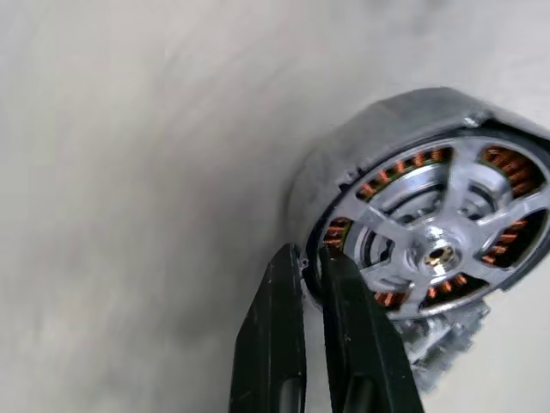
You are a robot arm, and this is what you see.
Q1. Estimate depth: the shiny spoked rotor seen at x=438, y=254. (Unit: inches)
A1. 4.0 in

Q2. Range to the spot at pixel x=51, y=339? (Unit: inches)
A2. 3.5 in

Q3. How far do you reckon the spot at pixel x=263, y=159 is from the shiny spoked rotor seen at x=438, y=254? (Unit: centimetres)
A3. 6.1 cm

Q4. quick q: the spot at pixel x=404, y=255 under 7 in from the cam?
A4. yes

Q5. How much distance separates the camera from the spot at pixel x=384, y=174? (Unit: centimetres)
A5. 9.3 cm

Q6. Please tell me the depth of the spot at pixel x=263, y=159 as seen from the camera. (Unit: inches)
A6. 4.1 in

